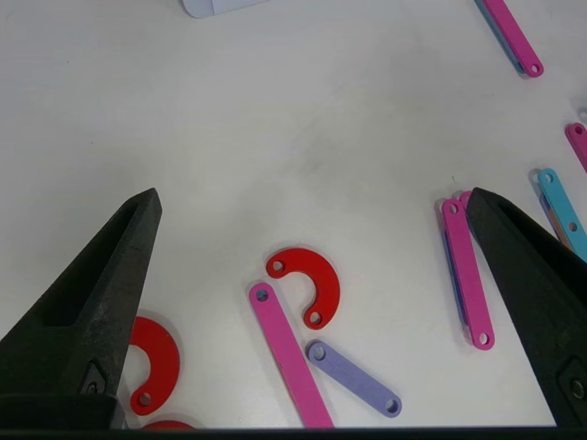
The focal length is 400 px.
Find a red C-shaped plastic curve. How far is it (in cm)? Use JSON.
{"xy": [151, 338], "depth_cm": 28.4}
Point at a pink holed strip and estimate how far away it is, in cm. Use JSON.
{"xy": [276, 329], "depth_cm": 30.0}
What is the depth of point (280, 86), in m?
0.36
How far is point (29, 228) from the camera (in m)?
0.29
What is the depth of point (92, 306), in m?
0.08
